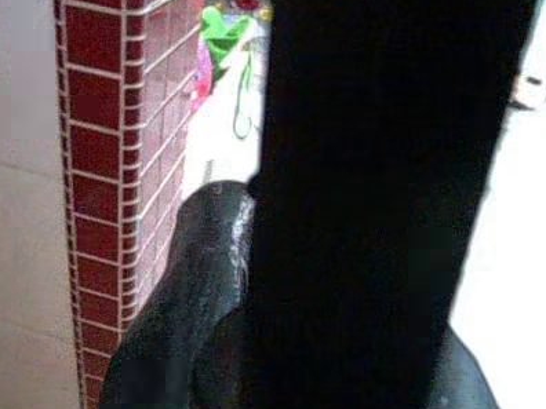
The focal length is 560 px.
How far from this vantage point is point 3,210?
1.833 ft

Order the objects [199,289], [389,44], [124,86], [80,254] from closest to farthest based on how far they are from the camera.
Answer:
1. [389,44]
2. [199,289]
3. [124,86]
4. [80,254]

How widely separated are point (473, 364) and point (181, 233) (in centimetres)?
4.5

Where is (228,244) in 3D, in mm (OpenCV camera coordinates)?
(-6, 6, 80)

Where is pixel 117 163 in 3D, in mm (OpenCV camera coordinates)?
(-135, -36, 480)

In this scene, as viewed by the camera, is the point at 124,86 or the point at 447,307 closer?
the point at 447,307

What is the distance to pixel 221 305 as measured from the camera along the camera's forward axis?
0.069m

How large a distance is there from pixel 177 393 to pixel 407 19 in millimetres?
45

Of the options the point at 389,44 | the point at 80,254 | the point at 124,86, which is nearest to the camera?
the point at 389,44

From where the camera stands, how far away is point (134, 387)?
0.206ft

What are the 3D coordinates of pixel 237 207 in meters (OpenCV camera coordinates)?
(-0.006, 0.000, 0.088)

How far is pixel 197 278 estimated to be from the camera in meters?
0.073

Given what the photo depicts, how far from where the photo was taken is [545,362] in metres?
1.098

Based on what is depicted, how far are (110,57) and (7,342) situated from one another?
0.450 metres

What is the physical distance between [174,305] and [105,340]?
0.599m

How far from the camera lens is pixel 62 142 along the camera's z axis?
482 millimetres

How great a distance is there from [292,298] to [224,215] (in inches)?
1.34

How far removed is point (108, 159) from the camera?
0.480 metres

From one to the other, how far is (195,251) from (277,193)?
30mm

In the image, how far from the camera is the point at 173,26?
1.594ft

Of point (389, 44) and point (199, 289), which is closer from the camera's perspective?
point (389, 44)

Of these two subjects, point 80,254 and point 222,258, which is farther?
point 80,254

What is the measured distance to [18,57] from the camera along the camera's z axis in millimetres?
451
